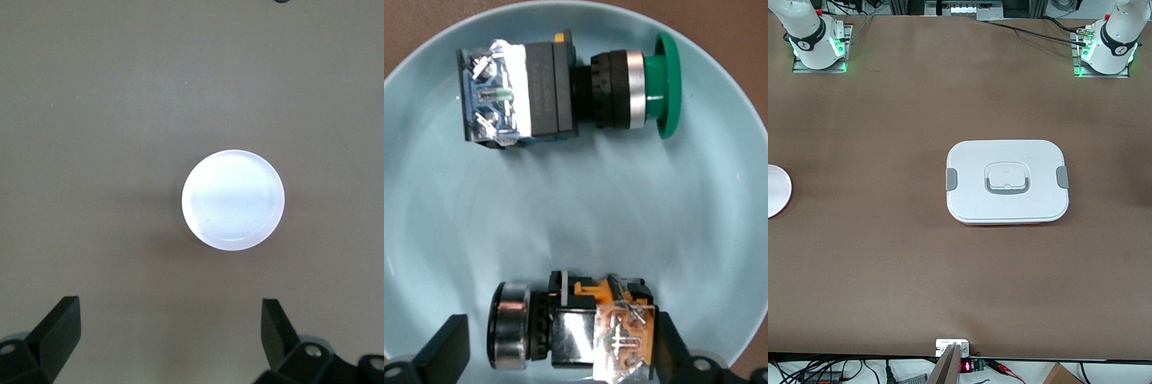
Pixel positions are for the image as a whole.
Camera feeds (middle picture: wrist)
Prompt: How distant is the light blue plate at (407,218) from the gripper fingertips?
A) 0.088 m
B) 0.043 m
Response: A) 0.088 m

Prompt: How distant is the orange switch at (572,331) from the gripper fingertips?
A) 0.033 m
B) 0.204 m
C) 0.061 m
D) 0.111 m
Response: A) 0.033 m

